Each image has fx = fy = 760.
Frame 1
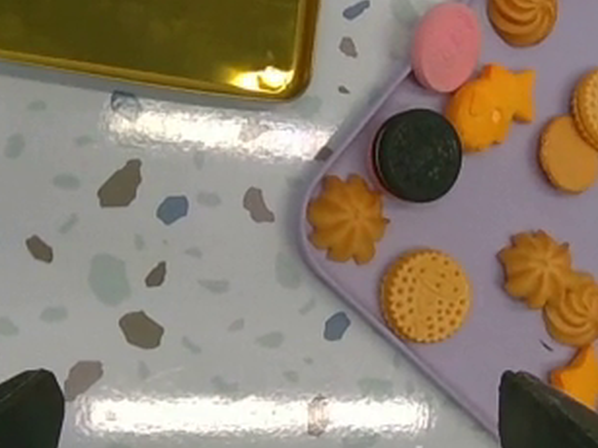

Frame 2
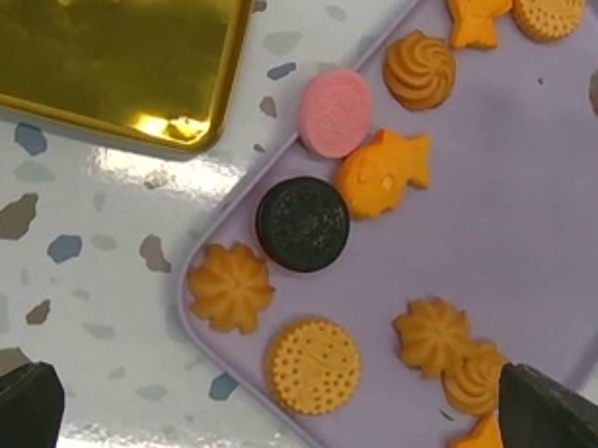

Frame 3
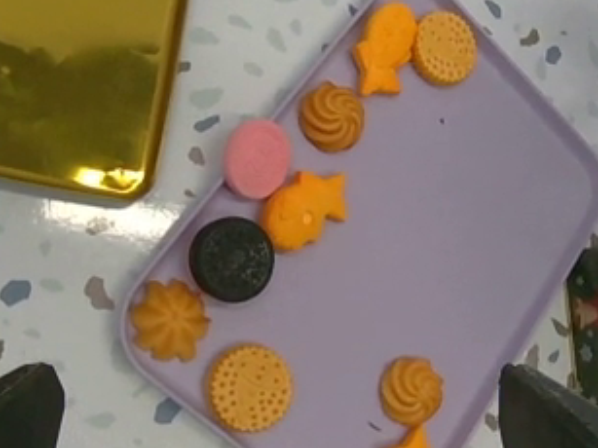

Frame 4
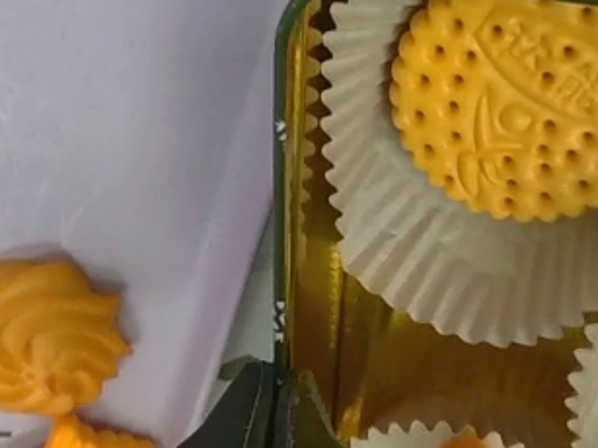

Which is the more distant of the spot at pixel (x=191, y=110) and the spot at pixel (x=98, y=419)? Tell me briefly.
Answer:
Looks like the spot at pixel (x=98, y=419).
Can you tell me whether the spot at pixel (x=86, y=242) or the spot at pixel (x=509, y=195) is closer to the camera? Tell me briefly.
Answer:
Closer: the spot at pixel (x=509, y=195)
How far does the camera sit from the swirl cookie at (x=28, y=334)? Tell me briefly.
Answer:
The depth is 0.169 m.
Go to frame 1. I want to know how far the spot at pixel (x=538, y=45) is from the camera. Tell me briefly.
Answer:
0.416 m, roughly.
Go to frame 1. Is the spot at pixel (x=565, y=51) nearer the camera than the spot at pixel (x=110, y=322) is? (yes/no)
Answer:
No
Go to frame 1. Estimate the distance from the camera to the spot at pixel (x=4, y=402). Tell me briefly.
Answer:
Around 0.120 m.
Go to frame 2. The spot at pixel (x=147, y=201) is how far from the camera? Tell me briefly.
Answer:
0.360 m.
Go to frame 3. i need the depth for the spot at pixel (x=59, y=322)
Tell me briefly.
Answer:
Its depth is about 0.387 m.
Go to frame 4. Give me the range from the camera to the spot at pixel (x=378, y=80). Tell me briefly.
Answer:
Around 0.134 m.
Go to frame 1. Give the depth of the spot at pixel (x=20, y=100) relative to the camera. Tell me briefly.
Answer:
The camera is 0.333 m from the spot at pixel (x=20, y=100).
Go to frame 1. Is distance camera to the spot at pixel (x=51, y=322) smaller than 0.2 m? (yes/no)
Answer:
No
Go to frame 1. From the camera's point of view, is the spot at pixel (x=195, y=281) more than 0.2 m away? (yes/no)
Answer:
Yes
